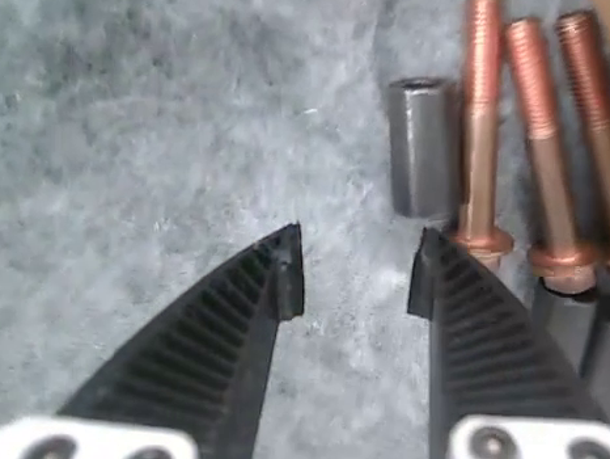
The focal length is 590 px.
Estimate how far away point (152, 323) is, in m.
0.096
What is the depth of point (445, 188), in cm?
15.7
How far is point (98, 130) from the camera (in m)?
0.163
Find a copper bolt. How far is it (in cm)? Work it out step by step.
Location: (567, 261)
Opposite edges: (507, 28), (572, 293)
Span in pixels = sqrt((572 - 507)^2 + (293 - 28)^2) = 273 px
True span: about 7.5 cm
Depth = focal length * true span / span in pixels = 590 * 7.5 / 273 = 16.2 cm
